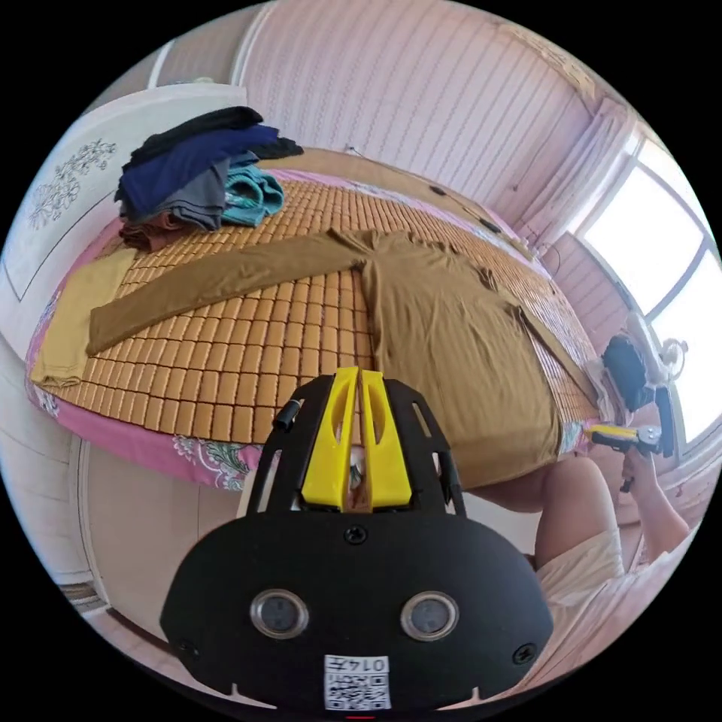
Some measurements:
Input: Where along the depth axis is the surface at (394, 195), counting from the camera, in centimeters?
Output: 80.0
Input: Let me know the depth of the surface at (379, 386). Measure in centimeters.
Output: 10.6
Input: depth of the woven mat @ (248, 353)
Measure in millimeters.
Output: 267
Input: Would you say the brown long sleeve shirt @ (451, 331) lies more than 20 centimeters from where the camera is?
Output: Yes
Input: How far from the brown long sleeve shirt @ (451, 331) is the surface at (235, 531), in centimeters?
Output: 44.0
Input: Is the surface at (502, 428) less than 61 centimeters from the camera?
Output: Yes
